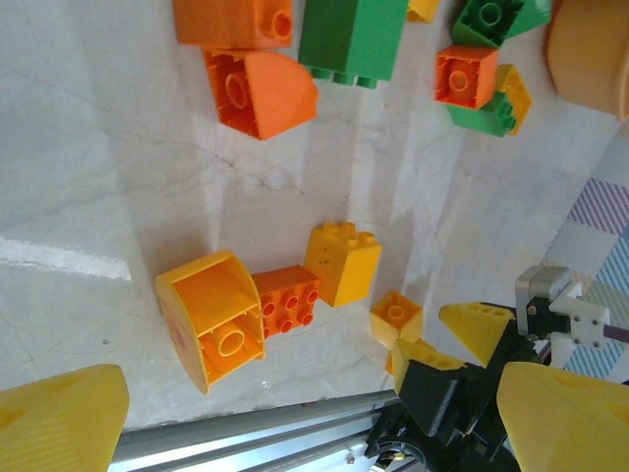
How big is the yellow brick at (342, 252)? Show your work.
Real span: about 5.1 cm
Edge pixels: (330, 305), (350, 223)
Span in pixels = sqrt((350 - 330)^2 + (305 - 223)^2) = 84 px
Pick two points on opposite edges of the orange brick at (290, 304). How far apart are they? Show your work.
Real span: about 3.5 cm
Edge pixels: (283, 269), (295, 327)
Span in pixels = sqrt((295 - 283)^2 + (327 - 269)^2) = 59 px
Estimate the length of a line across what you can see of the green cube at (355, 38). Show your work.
Real span: about 4.3 cm
Edge pixels: (303, 31), (398, 45)
Span in pixels = sqrt((398 - 303)^2 + (45 - 31)^2) = 96 px
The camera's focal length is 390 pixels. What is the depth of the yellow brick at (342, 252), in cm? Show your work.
Distance = focal length * real span / span in pixels = 390 * 5.1 / 84 = 23.7 cm
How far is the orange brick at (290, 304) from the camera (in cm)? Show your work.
Distance = focal length * real span / span in pixels = 390 * 3.5 / 59 = 23.1 cm
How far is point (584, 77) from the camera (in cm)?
32.6
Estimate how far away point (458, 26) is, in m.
0.232
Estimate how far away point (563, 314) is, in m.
0.233
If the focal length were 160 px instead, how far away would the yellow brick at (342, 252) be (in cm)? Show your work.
Distance = focal length * real span / span in pixels = 160 * 5.1 / 84 = 9.7 cm
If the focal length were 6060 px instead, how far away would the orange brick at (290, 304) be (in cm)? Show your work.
Distance = focal length * real span / span in pixels = 6060 * 3.5 / 59 = 359.5 cm
